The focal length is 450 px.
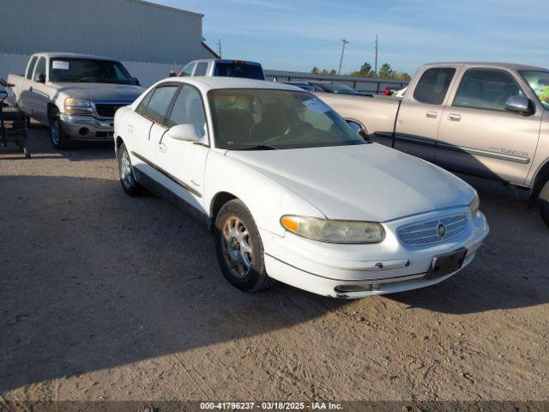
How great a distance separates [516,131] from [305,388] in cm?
432

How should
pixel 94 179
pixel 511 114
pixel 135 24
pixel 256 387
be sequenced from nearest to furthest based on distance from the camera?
pixel 256 387
pixel 511 114
pixel 94 179
pixel 135 24

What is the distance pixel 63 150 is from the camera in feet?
27.9

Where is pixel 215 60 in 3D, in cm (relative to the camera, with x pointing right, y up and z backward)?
(-156, 385, -1191)

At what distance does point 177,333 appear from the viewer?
118 inches

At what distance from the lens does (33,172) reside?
683 centimetres

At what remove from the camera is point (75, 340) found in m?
2.87

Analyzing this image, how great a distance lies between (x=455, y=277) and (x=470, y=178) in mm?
3846

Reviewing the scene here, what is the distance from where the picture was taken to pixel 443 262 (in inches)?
118

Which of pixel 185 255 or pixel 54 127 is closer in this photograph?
pixel 185 255

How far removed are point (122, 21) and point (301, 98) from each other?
24.4m

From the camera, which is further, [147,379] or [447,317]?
[447,317]

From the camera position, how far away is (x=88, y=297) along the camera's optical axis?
3.38m

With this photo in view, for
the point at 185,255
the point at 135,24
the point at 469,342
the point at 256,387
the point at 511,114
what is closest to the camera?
the point at 256,387

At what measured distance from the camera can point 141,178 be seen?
16.8 feet

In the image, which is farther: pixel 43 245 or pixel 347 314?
pixel 43 245

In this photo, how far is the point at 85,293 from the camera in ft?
11.2

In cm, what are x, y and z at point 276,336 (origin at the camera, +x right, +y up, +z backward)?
(1, -87, -302)

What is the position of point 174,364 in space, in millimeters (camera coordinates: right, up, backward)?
(-602, -953, -2705)

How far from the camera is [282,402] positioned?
8.03ft

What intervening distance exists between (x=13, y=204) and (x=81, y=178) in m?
1.39

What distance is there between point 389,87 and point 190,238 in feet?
95.4

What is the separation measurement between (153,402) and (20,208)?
3.82m
